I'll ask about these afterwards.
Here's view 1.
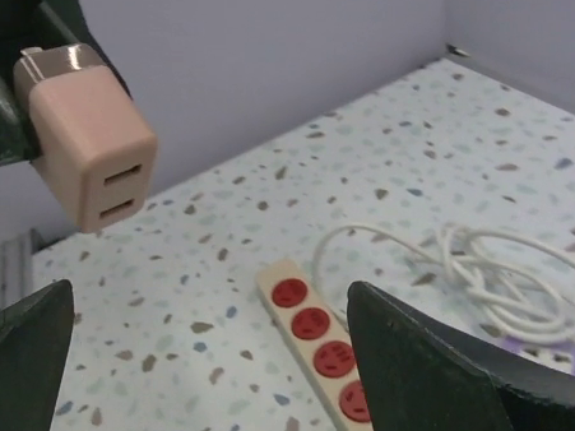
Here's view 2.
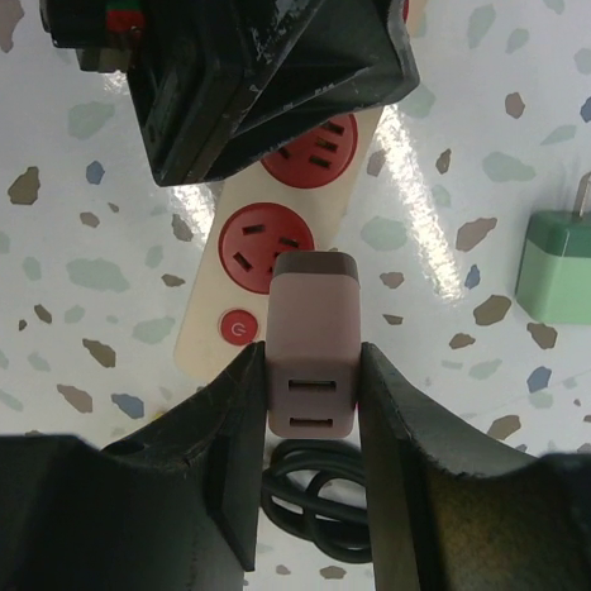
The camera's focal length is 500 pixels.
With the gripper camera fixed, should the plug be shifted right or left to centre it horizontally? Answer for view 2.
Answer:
Left
